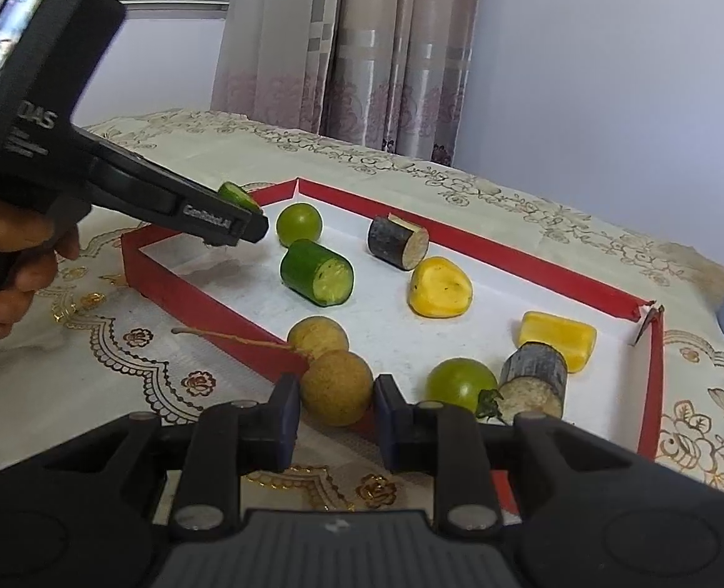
Operator: How far is pixel (x=691, y=174) to the brown round fruit at (x=337, y=388)? Measure in millimetres. No need to be exact. Number only.
Robot: 1037
Operator: Which is closer to the camera if you compare pixel (x=280, y=107) and the brown round fruit at (x=337, y=388)?
Robot: brown round fruit at (x=337, y=388)
Operator: Pixel (x=614, y=12): less than 600 millimetres from camera? (yes/no)
Robot: No.
Operator: Looking from the camera, how much further away is pixel (x=22, y=134) than pixel (x=426, y=438)? Measure in millimetres. No need to be exact. Number only.
Robot: 22
Operator: Between pixel (x=60, y=15) and pixel (x=691, y=174), how much farther out is the latter? Measure in millimetres. No need to be exact. Number only.
Robot: 707
Operator: For this image, determine the depth of pixel (x=362, y=324). Measure in millimetres. No need to be exact. Number only.
Robot: 281
